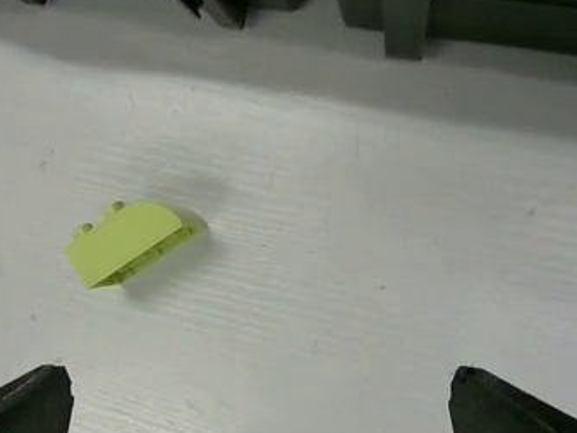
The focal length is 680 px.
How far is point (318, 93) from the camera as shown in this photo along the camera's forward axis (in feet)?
0.927

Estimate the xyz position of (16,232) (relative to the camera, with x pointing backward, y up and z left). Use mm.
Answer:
(-304, -7, 124)

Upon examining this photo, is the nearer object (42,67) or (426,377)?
(426,377)

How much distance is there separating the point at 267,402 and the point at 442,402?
7.2 centimetres

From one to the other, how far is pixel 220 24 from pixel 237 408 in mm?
160

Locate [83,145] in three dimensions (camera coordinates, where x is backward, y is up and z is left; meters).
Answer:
(-0.299, 0.031, 0.091)

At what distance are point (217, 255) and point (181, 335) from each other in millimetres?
39

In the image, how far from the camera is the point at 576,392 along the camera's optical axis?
10.29 inches

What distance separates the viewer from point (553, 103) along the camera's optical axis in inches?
10.52

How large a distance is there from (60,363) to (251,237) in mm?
106

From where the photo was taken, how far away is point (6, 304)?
11.96 inches

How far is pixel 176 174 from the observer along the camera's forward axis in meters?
0.292

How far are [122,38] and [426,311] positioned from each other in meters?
0.173

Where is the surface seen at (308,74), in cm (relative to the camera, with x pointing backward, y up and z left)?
(-28.3, 5.7, -0.8)

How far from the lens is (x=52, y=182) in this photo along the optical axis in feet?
0.989

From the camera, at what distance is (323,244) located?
0.280 meters

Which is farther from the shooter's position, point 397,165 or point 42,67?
point 42,67

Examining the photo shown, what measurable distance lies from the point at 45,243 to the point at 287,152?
0.384 ft

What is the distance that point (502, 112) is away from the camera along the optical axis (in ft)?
0.887

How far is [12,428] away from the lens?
0.370ft
